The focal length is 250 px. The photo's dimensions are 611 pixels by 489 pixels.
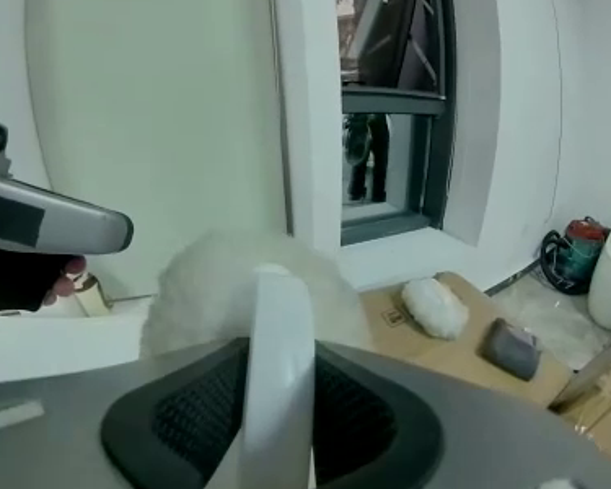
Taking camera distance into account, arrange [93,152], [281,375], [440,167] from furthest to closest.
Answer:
1. [440,167]
2. [93,152]
3. [281,375]

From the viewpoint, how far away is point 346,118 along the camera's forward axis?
108.0cm

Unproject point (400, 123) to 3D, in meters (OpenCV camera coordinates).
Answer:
(0.536, -0.662, 1.239)

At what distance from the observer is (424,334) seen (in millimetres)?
550

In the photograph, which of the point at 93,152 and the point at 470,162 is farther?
the point at 470,162

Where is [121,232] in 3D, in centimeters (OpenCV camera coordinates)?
(-9.8, -0.5, 11.1)

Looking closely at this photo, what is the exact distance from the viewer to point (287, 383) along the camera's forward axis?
8.2 centimetres

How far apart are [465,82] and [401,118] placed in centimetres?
39.6

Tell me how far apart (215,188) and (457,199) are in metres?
1.12

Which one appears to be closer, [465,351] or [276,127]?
[465,351]

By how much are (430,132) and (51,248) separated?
143.0 centimetres

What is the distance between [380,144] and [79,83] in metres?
1.34

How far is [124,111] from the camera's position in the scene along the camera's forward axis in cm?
55.3

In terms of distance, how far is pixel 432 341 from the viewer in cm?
53.2

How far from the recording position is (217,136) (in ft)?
2.24

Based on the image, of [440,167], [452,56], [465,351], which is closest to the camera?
[465,351]

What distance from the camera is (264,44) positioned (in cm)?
60.7

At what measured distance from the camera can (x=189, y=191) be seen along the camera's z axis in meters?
0.73

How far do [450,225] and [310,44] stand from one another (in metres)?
1.11

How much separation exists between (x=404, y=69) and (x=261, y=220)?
112.5cm

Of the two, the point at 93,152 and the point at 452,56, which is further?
the point at 452,56

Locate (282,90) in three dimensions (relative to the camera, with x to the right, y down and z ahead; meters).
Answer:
(-0.063, -0.472, 0.669)

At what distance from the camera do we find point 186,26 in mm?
507
